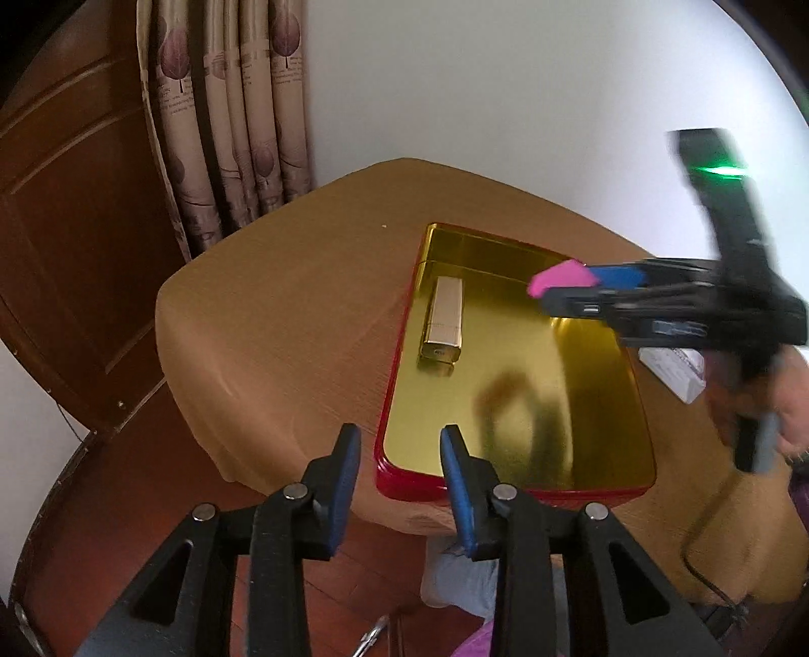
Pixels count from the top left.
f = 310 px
Q: Give me the width of the gold rectangular case, please.
A: around 2.9 cm
Q: Measure how far the gold rectangular case @ (445, 319) and the curtain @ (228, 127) are from each other.
A: around 74.4 cm
Q: what is distance of the gold tin tray to the camera
A: around 20.3 cm
Q: In this image, which is closer: the gold rectangular case or the curtain?
A: the gold rectangular case
